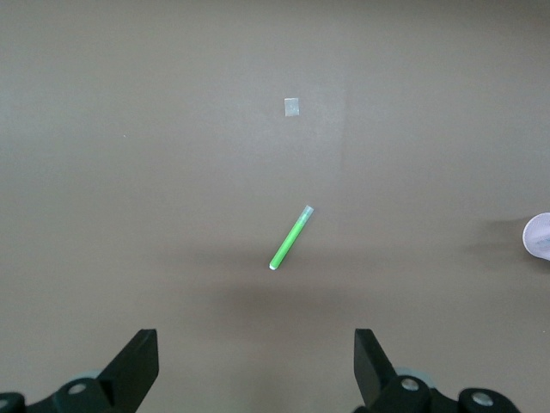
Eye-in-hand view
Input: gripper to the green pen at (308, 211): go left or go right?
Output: Right.
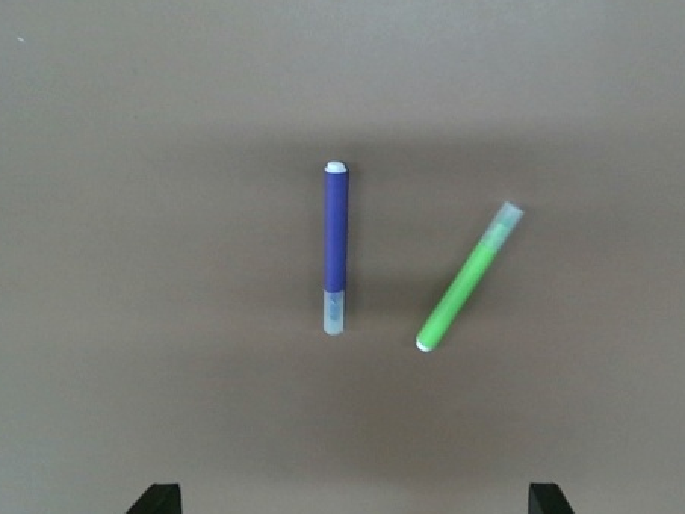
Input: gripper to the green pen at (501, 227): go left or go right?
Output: Right.
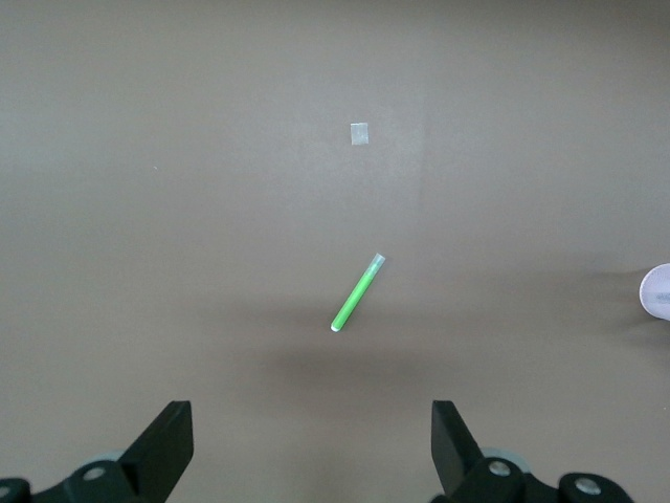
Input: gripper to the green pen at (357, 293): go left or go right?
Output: Right.
